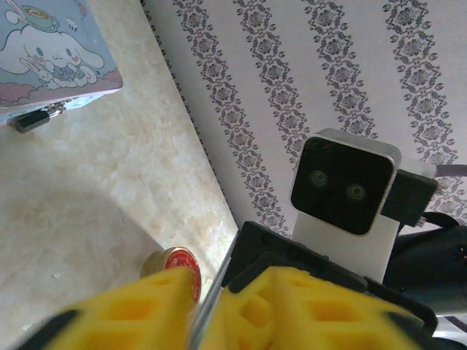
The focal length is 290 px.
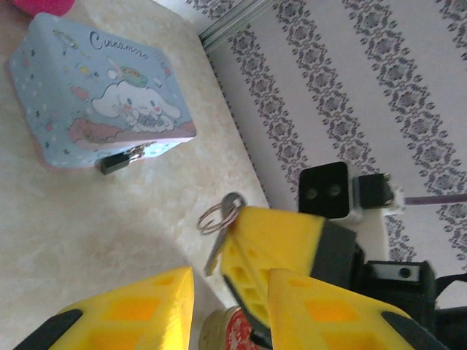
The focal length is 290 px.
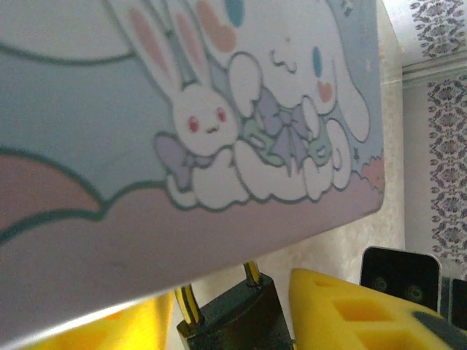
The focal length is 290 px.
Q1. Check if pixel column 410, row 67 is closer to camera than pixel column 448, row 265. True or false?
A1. False

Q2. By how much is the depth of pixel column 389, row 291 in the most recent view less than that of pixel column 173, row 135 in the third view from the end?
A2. 0.427 m

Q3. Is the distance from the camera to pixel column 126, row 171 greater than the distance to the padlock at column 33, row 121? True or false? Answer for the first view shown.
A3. True

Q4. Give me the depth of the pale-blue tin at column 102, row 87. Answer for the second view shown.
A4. 0.279 m

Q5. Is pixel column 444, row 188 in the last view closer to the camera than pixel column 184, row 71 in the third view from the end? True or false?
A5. True

